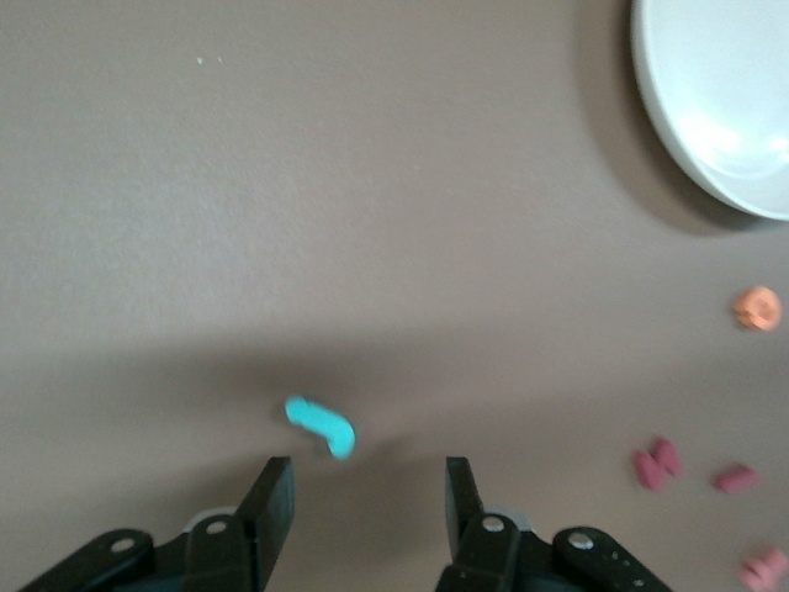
Operator: How much should the hand move in the plane perpendicular to the gripper's axis to point right at the plate at x=710, y=58 (inches)? No need to be exact. Answer in a sentence.
Robot: The planar move that aligns the end effector with the plate at x=710, y=58 is 7 inches right and 7 inches up.
